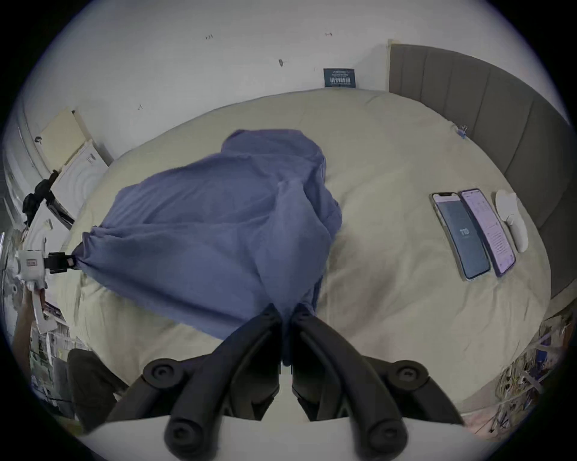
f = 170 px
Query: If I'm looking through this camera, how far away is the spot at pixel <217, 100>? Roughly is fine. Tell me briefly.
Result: Roughly 0.75 m.
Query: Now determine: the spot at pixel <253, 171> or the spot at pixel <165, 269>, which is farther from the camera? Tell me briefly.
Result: I think the spot at pixel <253, 171>.
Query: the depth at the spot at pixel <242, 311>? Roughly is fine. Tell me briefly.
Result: I'd estimate 0.17 m.
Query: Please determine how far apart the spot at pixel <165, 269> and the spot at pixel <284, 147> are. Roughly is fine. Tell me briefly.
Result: Looks like 0.29 m.
